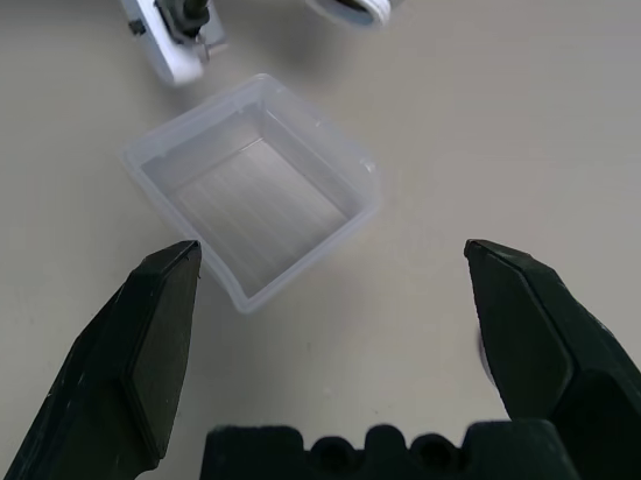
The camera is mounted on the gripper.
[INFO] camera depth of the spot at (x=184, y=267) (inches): 4.4
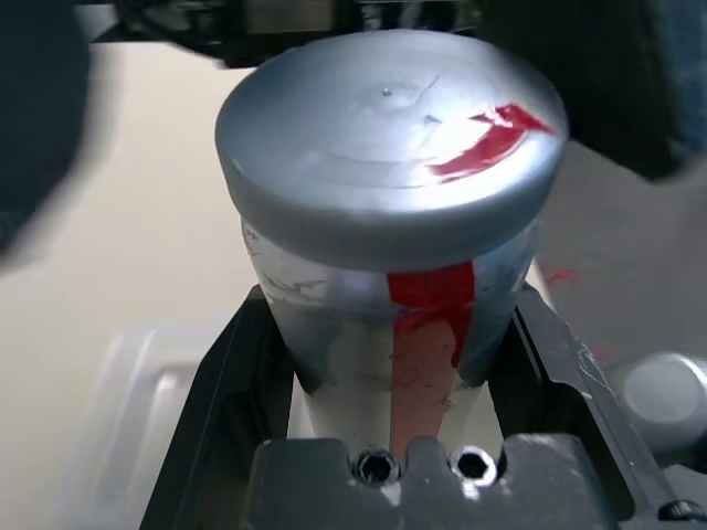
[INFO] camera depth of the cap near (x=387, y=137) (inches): 2.5
